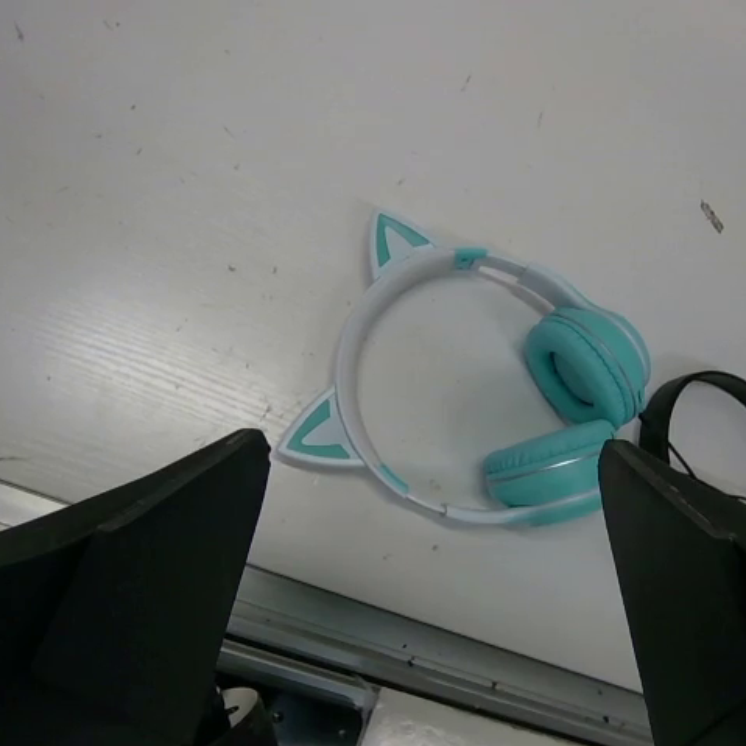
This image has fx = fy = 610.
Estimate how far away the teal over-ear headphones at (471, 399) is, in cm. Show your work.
Physical size ~ 17.6 cm
Edges: (430, 510), (522, 264)
Apparent size = sqrt((522 - 430)**2 + (510 - 264)**2) = 263 px
Distance = focal length * physical size / apparent size = 610 * 17.6 / 263 = 40.8 cm
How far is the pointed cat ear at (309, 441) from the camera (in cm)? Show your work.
Physical size ~ 3.9 cm
Edges: (279, 454), (343, 429)
Apparent size = sqrt((343 - 279)**2 + (454 - 429)**2) = 69 px
Distance = focal length * physical size / apparent size = 610 * 3.9 / 69 = 34.5 cm
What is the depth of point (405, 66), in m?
0.444
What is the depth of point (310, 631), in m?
0.370
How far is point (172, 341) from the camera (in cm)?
36.2
